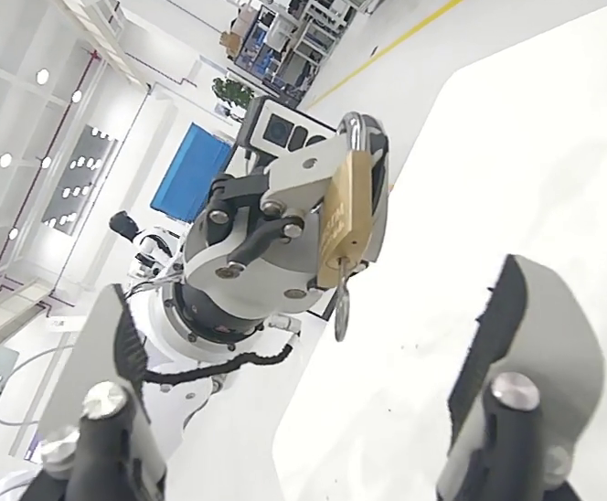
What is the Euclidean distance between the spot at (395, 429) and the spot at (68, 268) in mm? 7720 millimetres.
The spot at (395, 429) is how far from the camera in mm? 401 millimetres.
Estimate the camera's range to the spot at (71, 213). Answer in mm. 6938 millimetres.
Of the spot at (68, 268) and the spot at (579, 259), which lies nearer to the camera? The spot at (579, 259).
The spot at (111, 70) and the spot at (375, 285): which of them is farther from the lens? The spot at (111, 70).
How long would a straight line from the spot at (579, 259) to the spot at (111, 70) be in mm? 7890 millimetres.
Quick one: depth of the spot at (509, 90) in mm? 484 millimetres.
